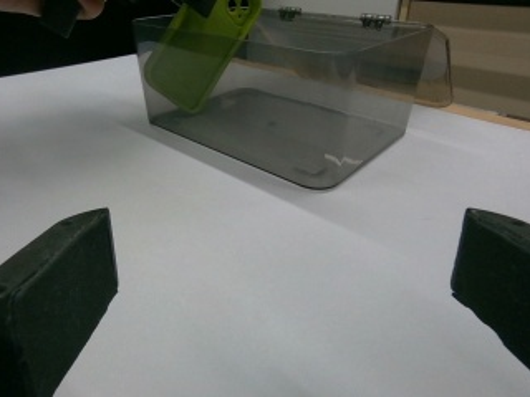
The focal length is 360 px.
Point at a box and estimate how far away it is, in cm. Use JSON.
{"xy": [302, 111], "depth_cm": 24.3}
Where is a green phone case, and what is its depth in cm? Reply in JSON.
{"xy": [201, 40], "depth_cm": 27.4}
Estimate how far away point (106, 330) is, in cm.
16.6
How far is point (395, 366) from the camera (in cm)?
15.1
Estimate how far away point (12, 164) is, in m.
0.30
